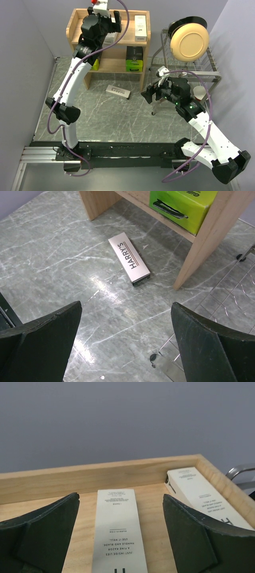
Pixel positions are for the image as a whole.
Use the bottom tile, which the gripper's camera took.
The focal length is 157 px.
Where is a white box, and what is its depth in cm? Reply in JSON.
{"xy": [115, 541], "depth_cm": 17.5}
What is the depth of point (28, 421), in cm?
32.4
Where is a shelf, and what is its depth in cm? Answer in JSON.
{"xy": [99, 477], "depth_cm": 26.3}
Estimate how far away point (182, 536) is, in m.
0.097
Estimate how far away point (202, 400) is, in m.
0.392
